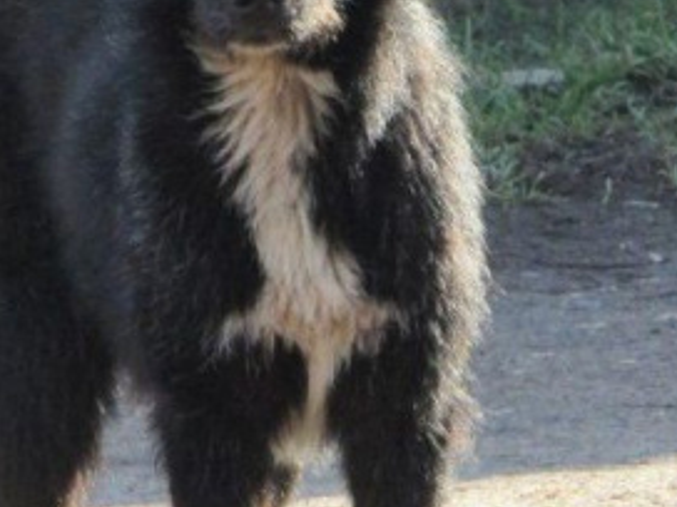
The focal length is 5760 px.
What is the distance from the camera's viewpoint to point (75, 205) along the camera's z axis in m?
8.87

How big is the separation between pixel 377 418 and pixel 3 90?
1.61 m

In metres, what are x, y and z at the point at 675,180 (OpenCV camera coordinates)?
(0.86, -0.19, 14.76)

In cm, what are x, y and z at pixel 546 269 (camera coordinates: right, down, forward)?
(50, 4, 1390)

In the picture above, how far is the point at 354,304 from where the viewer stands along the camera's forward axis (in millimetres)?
8057

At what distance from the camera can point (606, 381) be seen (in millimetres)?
12217

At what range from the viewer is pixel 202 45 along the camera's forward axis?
832 centimetres

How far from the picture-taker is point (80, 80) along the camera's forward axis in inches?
353

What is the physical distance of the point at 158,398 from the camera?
819cm

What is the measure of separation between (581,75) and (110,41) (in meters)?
6.87

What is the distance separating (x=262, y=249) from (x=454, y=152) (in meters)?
0.52

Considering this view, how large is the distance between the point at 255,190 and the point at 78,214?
0.74 m

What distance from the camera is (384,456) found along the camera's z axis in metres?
8.17

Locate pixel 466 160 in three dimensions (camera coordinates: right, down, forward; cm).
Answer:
(19, -14, 865)

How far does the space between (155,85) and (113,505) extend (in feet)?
8.42

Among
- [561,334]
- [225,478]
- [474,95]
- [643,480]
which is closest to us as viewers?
[225,478]

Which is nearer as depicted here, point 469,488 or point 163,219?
point 163,219

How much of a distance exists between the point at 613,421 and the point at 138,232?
3483mm

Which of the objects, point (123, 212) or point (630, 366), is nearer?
point (123, 212)

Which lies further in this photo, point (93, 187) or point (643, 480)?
point (643, 480)

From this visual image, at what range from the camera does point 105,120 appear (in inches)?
343

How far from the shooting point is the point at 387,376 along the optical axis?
8.14 metres

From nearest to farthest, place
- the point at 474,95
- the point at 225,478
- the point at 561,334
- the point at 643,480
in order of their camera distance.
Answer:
the point at 225,478, the point at 643,480, the point at 561,334, the point at 474,95
